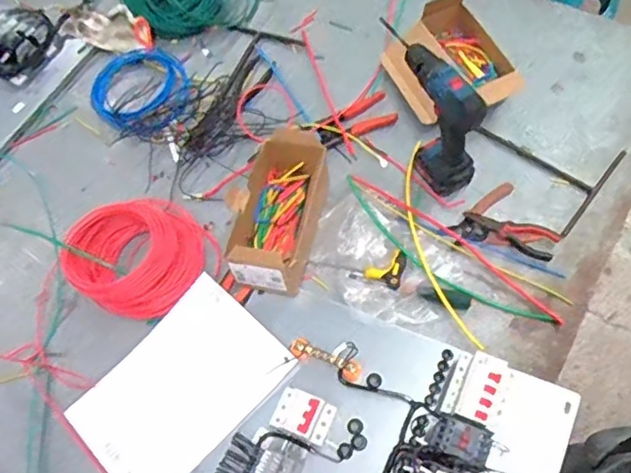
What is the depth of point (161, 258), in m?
0.858
